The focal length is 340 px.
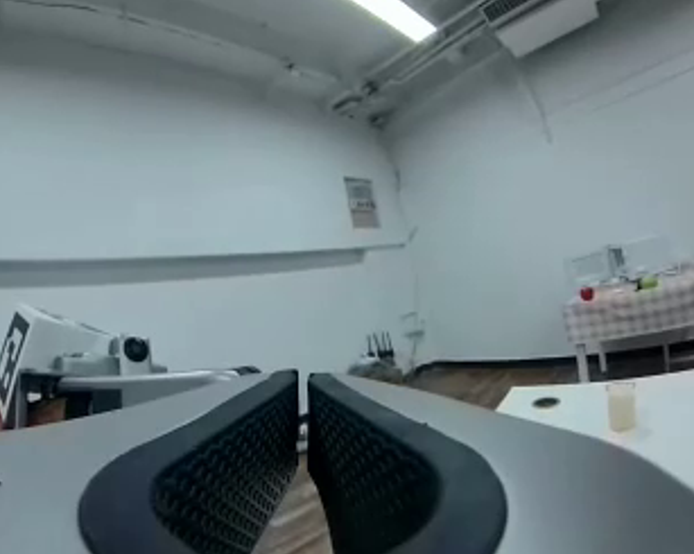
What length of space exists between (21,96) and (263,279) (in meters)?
2.20

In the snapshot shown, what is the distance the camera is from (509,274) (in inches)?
125.11

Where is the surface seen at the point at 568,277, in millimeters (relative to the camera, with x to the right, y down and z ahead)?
(1683, 56, 2439)

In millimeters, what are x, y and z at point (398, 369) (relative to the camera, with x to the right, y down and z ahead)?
(486, 867, 3237)

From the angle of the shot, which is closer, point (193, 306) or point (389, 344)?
point (193, 306)

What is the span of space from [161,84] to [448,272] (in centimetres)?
322.4

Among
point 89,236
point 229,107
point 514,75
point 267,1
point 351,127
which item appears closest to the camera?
point 89,236

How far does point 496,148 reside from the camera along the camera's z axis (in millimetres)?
3069

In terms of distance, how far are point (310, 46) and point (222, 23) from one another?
2.828 ft

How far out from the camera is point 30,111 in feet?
4.73

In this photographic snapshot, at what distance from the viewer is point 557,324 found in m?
2.93

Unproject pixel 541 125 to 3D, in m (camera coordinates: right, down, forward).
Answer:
(1.827, -1.301, 2.749)

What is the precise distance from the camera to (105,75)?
177.0 cm

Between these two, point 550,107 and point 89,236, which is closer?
point 89,236

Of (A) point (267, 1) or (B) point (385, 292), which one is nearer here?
(A) point (267, 1)

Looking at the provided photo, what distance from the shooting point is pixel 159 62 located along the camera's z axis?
6.729 ft

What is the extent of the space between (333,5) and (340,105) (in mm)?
1164

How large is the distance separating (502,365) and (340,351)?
5.279ft

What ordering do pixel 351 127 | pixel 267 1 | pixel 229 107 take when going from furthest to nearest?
pixel 351 127, pixel 229 107, pixel 267 1

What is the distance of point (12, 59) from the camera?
4.284 feet

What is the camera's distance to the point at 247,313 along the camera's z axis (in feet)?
8.37

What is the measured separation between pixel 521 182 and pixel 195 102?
9.730 ft

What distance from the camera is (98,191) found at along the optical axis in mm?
1780
